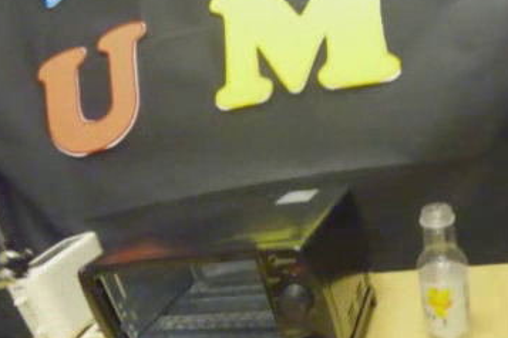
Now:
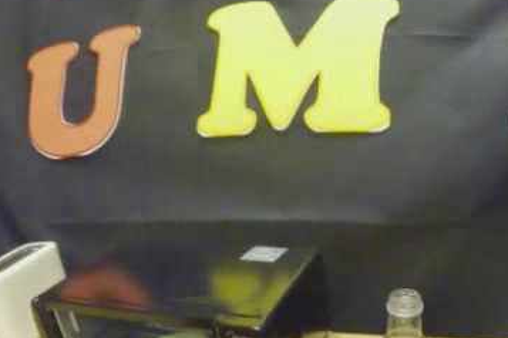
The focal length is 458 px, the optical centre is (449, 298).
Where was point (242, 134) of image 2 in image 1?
[260, 101]
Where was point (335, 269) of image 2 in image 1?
[368, 209]
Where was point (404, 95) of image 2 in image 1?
[410, 45]
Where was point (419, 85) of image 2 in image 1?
[422, 34]
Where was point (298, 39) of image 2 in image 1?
[299, 8]
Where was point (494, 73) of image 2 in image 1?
[492, 14]
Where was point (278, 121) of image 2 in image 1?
[293, 84]
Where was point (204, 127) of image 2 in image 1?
[222, 100]
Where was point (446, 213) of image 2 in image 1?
[468, 148]
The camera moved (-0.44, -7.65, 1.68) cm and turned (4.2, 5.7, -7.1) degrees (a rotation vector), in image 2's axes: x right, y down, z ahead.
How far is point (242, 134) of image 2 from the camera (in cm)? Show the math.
Match in image 1: (260, 101)
Lens distortion: too large to triangulate
Depth: about 69.2 cm
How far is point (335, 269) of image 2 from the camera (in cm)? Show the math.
Match in image 1: (368, 209)
Lens distortion: too large to triangulate
Depth: about 80.8 cm
